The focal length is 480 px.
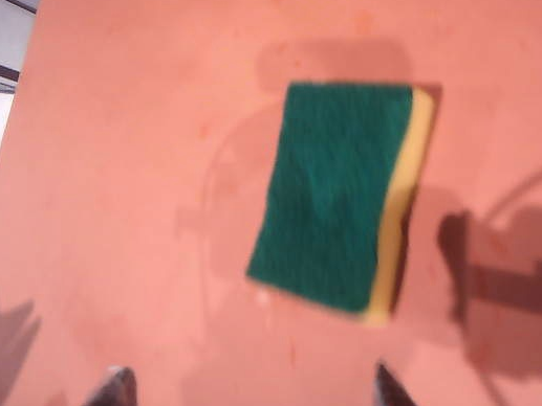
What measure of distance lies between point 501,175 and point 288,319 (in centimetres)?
12.9

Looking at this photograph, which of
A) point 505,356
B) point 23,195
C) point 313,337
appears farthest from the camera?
point 23,195

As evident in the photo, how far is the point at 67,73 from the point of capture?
434mm

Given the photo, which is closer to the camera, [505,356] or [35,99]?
[505,356]

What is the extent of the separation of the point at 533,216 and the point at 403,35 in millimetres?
111

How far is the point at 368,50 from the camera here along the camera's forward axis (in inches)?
9.86

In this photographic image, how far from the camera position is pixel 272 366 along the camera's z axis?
0.846 feet

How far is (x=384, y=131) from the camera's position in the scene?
0.679ft

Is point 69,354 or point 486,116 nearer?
point 486,116

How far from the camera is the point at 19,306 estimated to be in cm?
42.2

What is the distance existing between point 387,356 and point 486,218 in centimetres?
7.8

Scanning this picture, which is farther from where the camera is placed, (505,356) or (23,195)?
(23,195)

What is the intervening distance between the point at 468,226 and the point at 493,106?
0.055 metres

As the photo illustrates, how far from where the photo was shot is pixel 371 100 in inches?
8.37

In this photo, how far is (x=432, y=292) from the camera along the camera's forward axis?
0.695ft

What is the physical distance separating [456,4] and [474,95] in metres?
0.049

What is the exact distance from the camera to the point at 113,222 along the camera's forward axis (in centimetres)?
36.0

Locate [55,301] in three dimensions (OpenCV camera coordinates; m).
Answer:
(-0.168, 0.077, 0.389)

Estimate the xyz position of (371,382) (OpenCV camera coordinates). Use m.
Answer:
(0.047, 0.083, 0.223)

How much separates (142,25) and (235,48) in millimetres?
108

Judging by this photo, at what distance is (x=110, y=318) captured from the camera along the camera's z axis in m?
0.345

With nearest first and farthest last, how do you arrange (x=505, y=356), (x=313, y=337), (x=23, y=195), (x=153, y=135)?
(x=505, y=356), (x=313, y=337), (x=153, y=135), (x=23, y=195)

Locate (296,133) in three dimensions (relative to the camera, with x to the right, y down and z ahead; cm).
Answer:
(1.3, -3.5, 23.6)
